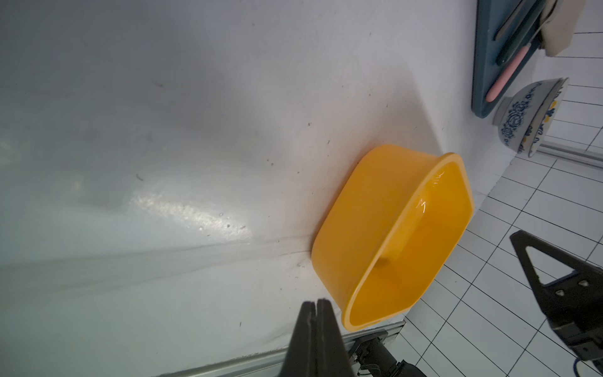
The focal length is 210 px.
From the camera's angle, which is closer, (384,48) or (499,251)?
(384,48)

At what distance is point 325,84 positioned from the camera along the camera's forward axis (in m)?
0.140

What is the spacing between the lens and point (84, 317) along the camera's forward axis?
112mm

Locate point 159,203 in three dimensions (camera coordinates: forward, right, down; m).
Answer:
(0.110, -0.077, 0.008)

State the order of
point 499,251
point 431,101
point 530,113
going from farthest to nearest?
point 499,251 > point 530,113 > point 431,101

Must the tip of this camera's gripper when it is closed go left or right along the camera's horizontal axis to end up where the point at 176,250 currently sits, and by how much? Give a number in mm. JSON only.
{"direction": "left", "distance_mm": 79}

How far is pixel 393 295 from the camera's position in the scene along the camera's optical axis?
0.309m

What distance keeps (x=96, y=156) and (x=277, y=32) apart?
97 mm

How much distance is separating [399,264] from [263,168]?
0.982ft

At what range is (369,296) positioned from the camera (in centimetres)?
27.2

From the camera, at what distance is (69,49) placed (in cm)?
7.1

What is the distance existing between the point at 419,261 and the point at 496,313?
0.517 metres

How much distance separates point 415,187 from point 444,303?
29.28 inches

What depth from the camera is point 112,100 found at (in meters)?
0.083

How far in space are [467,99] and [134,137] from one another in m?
0.368

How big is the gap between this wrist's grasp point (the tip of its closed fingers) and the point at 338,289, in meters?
0.084

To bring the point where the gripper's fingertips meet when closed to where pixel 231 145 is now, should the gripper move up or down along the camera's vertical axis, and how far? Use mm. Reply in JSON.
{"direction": "up", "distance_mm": 73}

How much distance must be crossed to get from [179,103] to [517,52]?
440 millimetres

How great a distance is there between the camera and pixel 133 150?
93 millimetres

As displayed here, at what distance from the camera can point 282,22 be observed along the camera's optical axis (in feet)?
0.352

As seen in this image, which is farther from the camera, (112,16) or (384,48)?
(384,48)

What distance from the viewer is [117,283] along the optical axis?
0.114 meters

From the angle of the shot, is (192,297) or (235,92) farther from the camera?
(192,297)

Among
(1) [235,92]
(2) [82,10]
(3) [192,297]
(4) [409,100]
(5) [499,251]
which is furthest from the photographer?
(5) [499,251]

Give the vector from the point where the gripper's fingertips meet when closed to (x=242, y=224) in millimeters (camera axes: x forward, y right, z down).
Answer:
(54, -47, -26)

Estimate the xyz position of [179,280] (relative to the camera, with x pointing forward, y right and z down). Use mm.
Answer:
(138, -84, 57)

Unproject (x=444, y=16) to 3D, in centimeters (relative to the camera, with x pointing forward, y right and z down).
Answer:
(18.3, 11.9, -14.0)
